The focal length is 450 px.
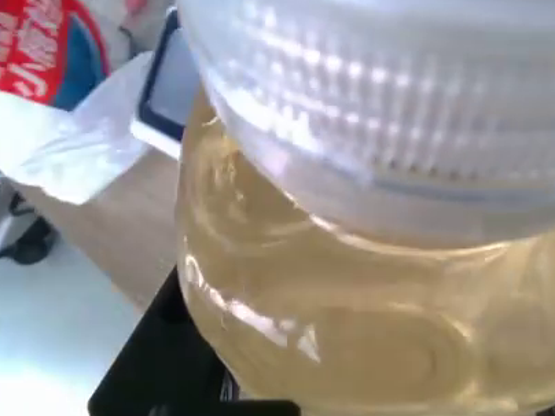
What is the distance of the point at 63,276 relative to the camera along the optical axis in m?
1.848

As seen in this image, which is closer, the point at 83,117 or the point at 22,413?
the point at 83,117

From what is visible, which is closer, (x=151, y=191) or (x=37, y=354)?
(x=151, y=191)

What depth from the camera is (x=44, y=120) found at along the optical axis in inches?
17.91

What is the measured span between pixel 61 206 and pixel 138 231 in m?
0.139

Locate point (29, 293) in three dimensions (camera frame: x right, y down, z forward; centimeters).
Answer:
(-99.1, 34.5, 193.2)

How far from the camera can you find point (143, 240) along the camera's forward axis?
408 millimetres

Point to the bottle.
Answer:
[414,305]

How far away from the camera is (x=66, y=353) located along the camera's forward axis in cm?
169.8

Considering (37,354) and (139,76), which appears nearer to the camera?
(139,76)

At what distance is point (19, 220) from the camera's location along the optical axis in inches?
76.85

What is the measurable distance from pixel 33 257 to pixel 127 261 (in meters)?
1.806

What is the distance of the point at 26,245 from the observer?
1970 mm

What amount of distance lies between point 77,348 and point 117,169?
4.821 ft

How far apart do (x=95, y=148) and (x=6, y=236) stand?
1.830 m

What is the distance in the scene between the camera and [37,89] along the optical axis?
16.91 inches

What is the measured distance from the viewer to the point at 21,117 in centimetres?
45.6

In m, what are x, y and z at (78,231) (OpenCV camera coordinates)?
(-0.194, 0.023, 0.469)
